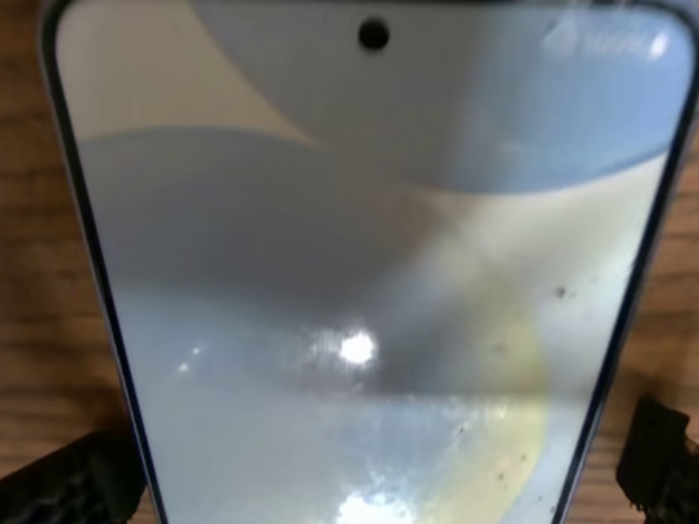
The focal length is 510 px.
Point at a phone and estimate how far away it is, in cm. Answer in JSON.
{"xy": [372, 172], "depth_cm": 6.3}
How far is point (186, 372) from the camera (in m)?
0.08
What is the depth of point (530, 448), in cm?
8.4
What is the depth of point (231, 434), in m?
0.08
